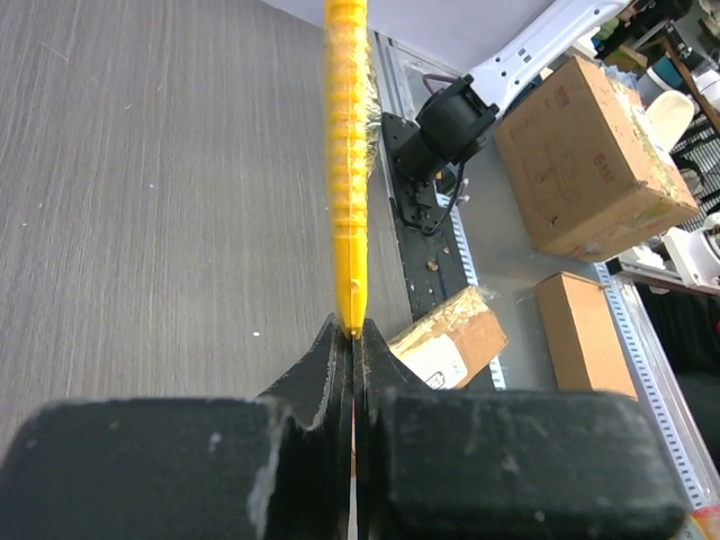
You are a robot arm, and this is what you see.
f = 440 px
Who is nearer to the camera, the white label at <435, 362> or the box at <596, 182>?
The white label.

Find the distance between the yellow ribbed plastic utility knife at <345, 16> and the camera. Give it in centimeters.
Approx. 9 centimetres.

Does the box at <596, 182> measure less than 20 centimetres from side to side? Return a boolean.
False

